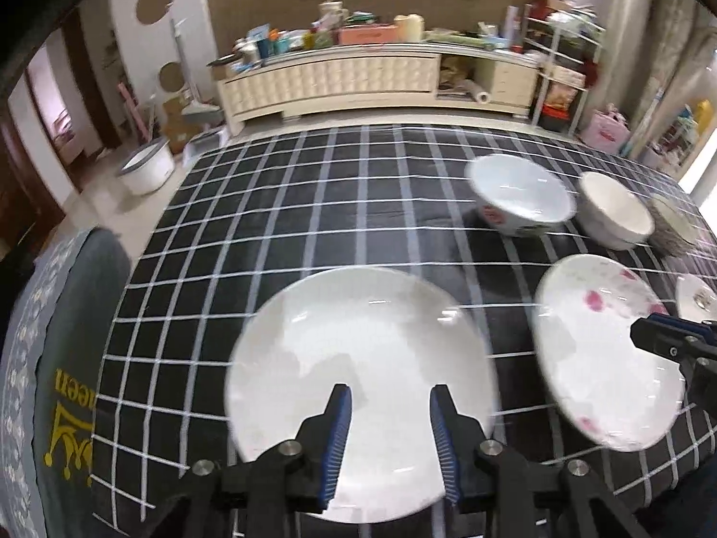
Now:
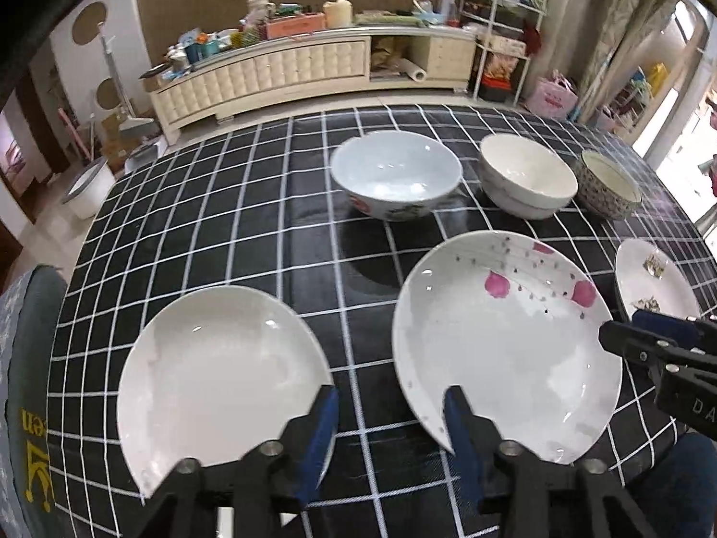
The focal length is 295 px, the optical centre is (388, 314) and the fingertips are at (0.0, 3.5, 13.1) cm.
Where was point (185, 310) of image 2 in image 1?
[327, 285]
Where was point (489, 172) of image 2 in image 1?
[589, 205]
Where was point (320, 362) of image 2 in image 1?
[480, 351]
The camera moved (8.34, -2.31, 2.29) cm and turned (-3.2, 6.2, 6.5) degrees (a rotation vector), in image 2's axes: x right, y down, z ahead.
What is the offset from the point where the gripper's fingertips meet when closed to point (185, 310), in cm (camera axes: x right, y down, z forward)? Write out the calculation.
Match in image 1: (327, 285)
Lens distortion: too large to triangulate
Depth by eye ≈ 18.3 cm
Right of the camera ≈ -15.3 cm
Down from the camera ≈ -0.3 cm
From the fingertips = (right, down, depth) - fingertips = (-15.3, -0.3, 18.3) - (0.0, 3.5, 13.1) = (-15.3, -3.8, 5.2) cm
Would the fingertips close on that exact spot? no
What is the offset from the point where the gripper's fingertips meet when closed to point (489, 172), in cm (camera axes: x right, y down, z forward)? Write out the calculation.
Match in image 1: (589, 205)
Lens distortion: too large to triangulate
Depth by eye ≈ 24.3 cm
Right of the camera ≈ 9.5 cm
Down from the camera ≈ -13.4 cm
From the fingertips = (right, down, depth) - fingertips = (9.5, -13.4, 24.3) - (0.0, 3.5, 13.1) = (9.5, -16.9, 11.2) cm
Would the fingertips close on that exact spot? no
